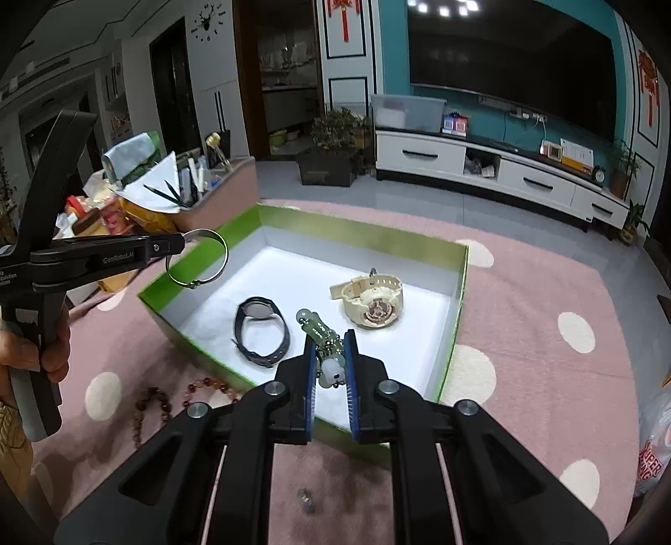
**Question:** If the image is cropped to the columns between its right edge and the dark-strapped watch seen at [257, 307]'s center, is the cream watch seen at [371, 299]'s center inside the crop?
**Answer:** Yes

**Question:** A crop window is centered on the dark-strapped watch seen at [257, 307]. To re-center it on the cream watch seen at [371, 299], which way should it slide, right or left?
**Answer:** Right

